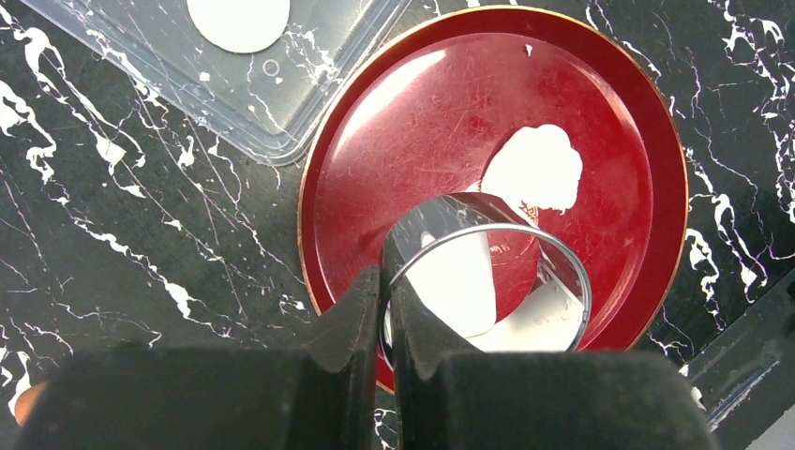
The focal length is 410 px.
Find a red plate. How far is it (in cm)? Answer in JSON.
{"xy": [451, 88], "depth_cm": 29.6}
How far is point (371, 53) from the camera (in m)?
0.285
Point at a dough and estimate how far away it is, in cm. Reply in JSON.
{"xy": [241, 23], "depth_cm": 26.9}
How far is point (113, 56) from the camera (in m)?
0.259
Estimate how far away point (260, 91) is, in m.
0.278
